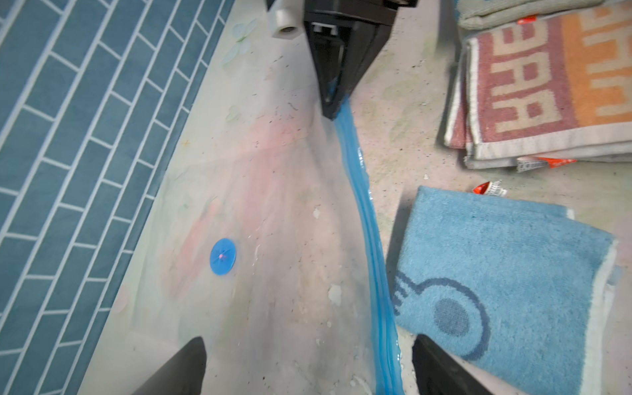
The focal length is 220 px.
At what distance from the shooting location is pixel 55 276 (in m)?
0.366

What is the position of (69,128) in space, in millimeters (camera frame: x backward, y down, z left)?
(-373, -109, 418)

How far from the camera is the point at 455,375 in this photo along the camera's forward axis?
67mm

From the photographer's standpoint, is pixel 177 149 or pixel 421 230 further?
pixel 177 149

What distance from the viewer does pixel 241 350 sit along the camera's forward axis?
11.00 inches

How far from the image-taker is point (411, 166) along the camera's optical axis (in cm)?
26.6

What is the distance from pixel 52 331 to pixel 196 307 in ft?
0.957

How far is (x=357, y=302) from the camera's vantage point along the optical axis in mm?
242

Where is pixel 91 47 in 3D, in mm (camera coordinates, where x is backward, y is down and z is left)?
(-389, -241, 386)

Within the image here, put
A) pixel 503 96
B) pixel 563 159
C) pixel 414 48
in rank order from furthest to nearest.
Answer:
pixel 414 48, pixel 503 96, pixel 563 159

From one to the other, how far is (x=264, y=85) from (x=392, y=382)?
45.5 cm

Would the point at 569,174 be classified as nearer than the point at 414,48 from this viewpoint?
Yes

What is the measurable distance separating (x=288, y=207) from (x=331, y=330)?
15.8 centimetres

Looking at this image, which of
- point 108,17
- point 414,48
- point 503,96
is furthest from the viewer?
point 108,17

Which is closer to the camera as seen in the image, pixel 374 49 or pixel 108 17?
pixel 374 49

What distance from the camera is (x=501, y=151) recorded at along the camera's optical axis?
208 millimetres

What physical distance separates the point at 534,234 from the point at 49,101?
2.109ft

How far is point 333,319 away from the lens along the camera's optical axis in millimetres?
246

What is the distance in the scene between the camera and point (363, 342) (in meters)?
0.227

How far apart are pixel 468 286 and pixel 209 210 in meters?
0.377

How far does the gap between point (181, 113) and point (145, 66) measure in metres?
0.098

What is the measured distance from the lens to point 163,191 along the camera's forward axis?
1.523 feet

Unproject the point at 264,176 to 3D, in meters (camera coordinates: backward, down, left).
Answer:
(-0.357, -0.030, 0.083)
